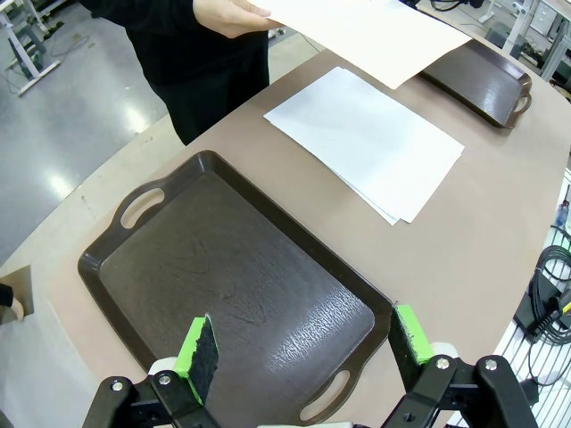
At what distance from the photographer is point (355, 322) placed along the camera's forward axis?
1.316 feet

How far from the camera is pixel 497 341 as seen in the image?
1.246ft

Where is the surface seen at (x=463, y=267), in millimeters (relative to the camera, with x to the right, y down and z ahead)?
(271, 74, 433)

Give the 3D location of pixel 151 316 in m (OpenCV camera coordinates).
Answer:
(-0.187, 0.138, 0.411)

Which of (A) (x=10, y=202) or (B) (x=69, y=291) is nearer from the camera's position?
(B) (x=69, y=291)

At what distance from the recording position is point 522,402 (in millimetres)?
61

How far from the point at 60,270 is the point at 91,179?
143.0 cm

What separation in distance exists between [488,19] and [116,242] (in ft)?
11.495

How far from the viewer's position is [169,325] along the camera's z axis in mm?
405

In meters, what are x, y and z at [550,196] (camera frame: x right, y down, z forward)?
(0.529, -0.043, 0.481)

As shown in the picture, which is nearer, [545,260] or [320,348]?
[320,348]

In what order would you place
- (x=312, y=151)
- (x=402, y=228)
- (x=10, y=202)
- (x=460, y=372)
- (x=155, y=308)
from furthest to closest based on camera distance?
1. (x=10, y=202)
2. (x=312, y=151)
3. (x=402, y=228)
4. (x=155, y=308)
5. (x=460, y=372)

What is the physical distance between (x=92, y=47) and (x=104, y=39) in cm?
14.0

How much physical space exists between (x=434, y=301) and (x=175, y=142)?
1.617 meters

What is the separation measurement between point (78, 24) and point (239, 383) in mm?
3951

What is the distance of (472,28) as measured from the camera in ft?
7.031

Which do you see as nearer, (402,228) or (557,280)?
(402,228)

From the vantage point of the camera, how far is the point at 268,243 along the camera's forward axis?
0.453 metres

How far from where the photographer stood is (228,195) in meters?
0.488

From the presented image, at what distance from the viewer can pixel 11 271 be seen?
1.379m

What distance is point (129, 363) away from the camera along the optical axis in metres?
0.385

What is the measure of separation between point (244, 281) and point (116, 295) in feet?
0.651

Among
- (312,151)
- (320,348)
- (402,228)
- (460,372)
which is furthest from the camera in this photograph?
(312,151)
